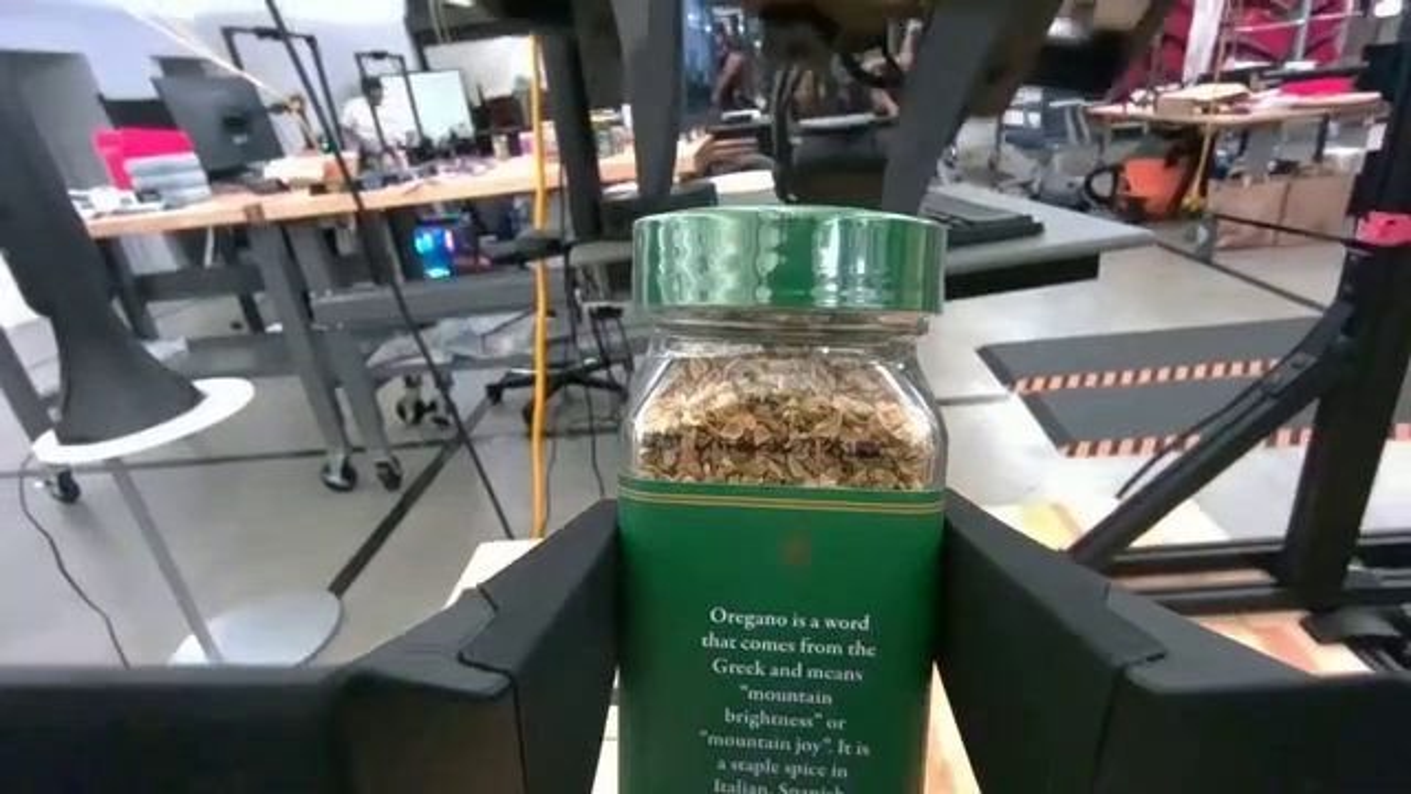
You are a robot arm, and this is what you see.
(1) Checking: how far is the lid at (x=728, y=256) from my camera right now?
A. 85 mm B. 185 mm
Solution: A.
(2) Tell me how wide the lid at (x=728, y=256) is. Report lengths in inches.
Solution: 0.5 in.
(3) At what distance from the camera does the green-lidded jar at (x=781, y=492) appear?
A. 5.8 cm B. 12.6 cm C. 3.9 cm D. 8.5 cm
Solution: D.
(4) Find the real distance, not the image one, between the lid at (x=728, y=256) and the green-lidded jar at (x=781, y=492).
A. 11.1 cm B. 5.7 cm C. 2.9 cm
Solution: C.
